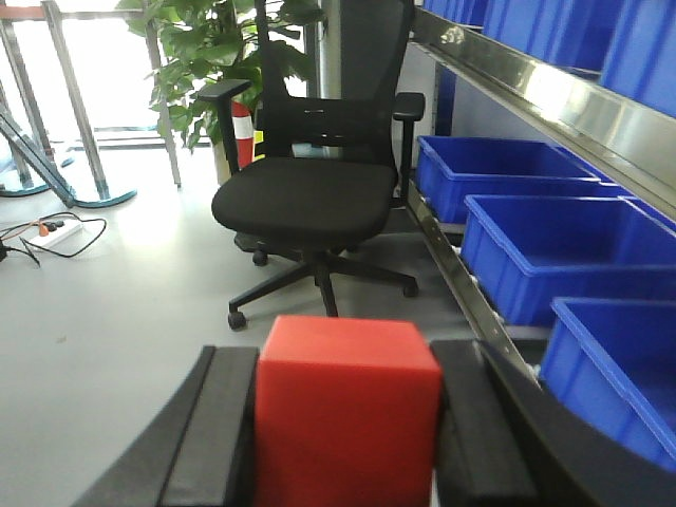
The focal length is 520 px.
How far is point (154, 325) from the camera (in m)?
1.63
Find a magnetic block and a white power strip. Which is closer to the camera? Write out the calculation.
Magnetic block: pixel (349, 388), depth ≈ 8.7 cm
White power strip: pixel (71, 226), depth ≈ 217.7 cm
Comparison: 8.7 < 217.7
Closer: magnetic block
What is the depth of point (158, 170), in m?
2.77
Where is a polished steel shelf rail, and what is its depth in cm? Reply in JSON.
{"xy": [623, 136], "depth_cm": 68.3}
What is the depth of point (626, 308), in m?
0.94
